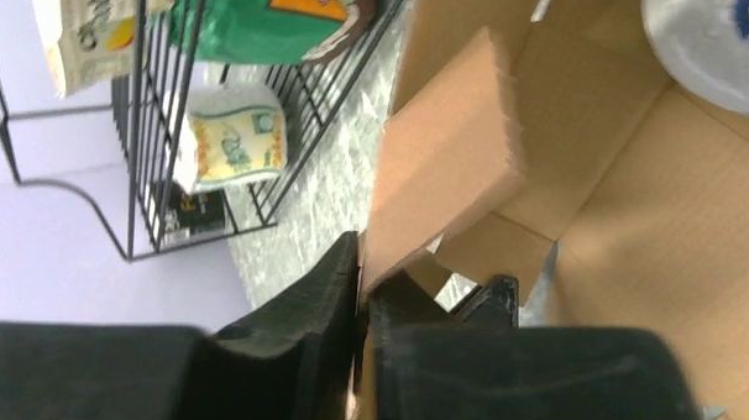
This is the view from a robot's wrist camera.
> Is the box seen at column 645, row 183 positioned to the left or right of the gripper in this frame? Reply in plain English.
The answer is right.
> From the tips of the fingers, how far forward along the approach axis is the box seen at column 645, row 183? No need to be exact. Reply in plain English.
Close to 57 mm.
